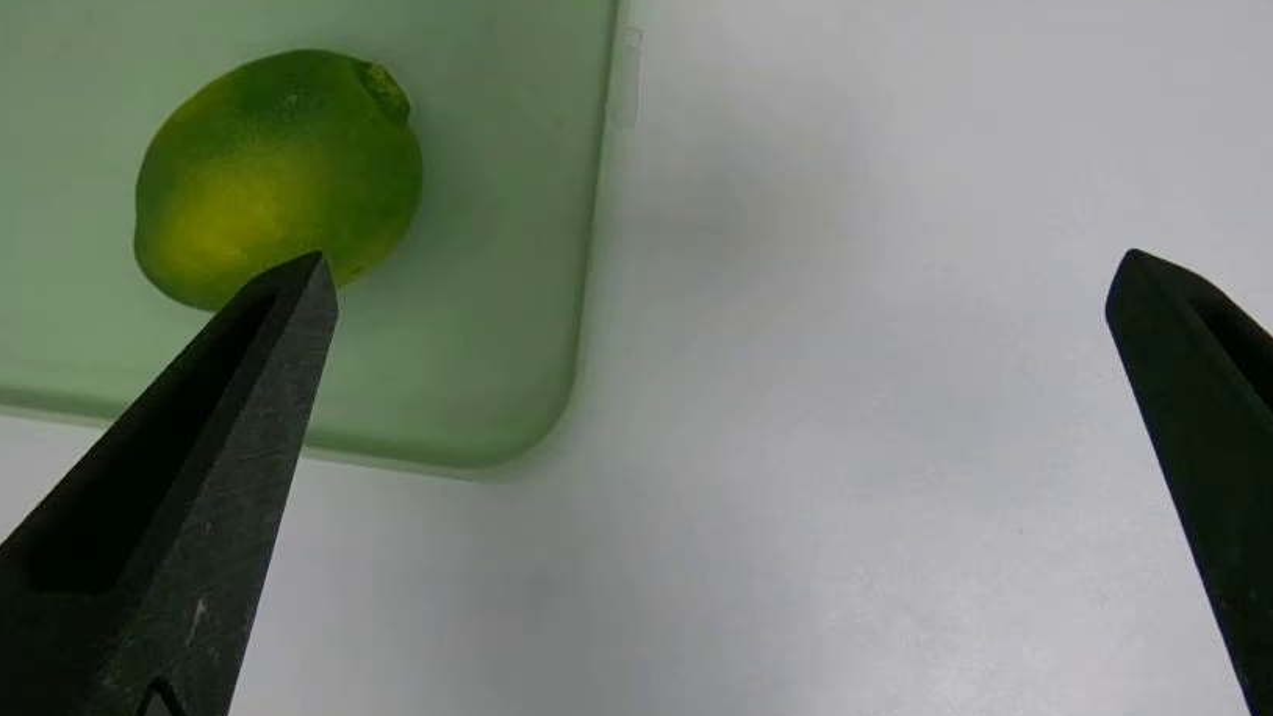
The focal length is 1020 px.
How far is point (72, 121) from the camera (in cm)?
33.4
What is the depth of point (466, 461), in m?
0.313
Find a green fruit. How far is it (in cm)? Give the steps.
Position in the image: (279, 179)
Endpoints: (136, 201), (419, 149)
Apparent size = √((419 - 136)² + (201 - 149)²) = 288 px
True size ≈ 7.7 cm
Depth = focal length × true size / apparent size = 1020 × 7.7 / 288 = 27.3 cm
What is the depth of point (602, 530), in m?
0.308
